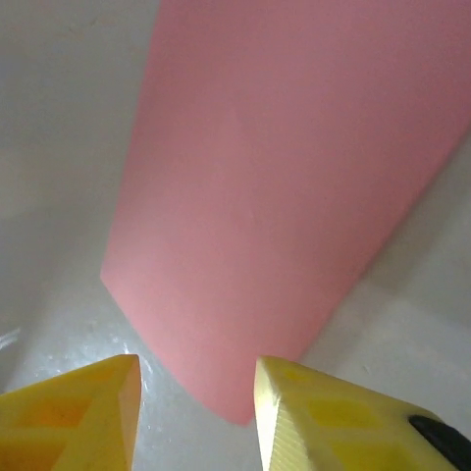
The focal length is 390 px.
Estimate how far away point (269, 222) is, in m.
0.124
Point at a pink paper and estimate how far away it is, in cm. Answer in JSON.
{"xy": [297, 122], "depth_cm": 11.0}
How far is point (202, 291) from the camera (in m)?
0.150
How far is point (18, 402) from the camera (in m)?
0.068
